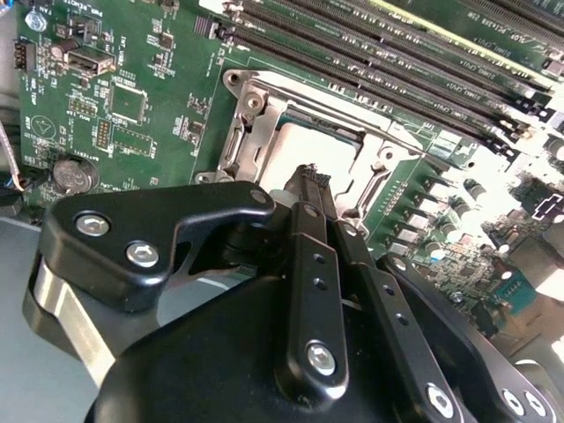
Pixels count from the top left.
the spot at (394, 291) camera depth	0.09 m
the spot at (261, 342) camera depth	0.07 m
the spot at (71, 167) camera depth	0.18 m
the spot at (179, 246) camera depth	0.10 m
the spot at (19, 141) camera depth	0.19 m
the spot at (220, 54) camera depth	0.15 m
